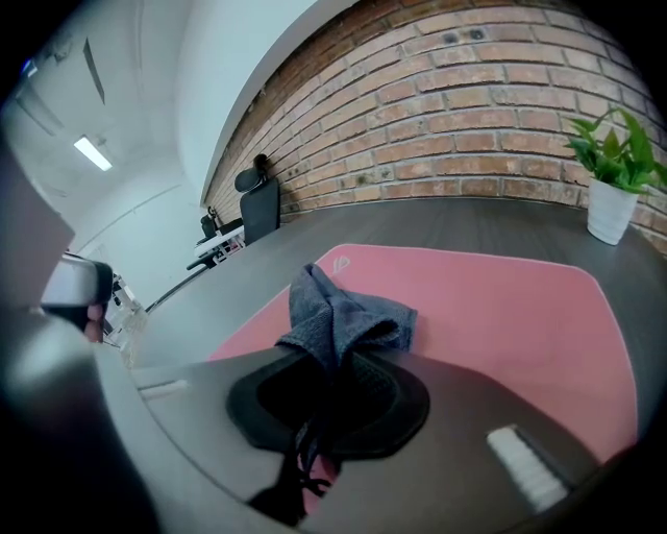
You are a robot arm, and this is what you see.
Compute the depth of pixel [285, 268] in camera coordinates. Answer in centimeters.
about 29.4 centimeters
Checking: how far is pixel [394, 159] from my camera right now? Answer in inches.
about 16.6 inches
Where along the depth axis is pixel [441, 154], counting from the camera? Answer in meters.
about 0.330 meters
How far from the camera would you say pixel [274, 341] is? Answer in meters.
about 0.151 meters
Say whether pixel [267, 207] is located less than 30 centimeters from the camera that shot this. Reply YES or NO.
NO
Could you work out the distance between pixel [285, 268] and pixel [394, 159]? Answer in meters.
about 0.453 meters
